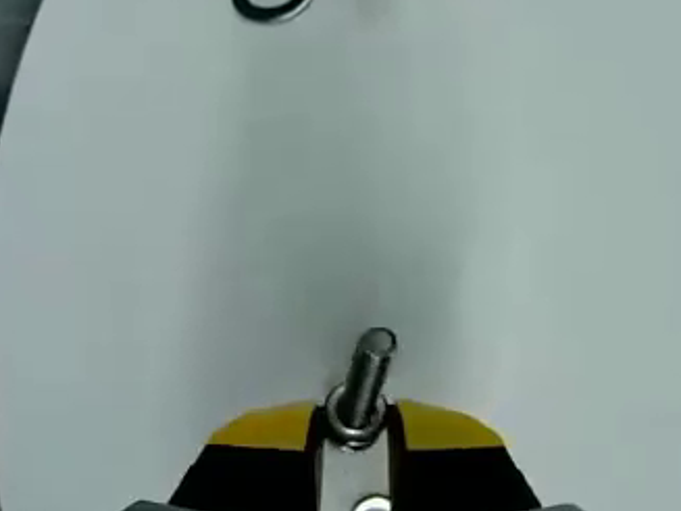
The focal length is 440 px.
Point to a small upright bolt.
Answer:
(367, 374)

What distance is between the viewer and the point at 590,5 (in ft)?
0.500

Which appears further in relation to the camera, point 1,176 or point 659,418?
point 1,176

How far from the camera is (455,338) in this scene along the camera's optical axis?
0.487 feet

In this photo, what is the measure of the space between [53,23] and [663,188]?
29.8 centimetres

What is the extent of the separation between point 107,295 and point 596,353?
0.190 m

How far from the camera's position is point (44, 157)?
163mm

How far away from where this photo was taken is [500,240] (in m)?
0.150

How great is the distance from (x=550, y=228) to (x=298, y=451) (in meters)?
0.118

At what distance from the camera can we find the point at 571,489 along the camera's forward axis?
142 mm

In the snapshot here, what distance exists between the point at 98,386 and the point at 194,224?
7.9 cm

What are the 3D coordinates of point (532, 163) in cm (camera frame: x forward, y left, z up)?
(15.0, -7.1, 3.3)

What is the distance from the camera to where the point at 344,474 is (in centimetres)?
14.8

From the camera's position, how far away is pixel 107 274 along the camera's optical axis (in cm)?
15.7

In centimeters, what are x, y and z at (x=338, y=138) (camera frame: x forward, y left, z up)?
(15.5, 0.1, 4.2)

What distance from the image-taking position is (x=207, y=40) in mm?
161
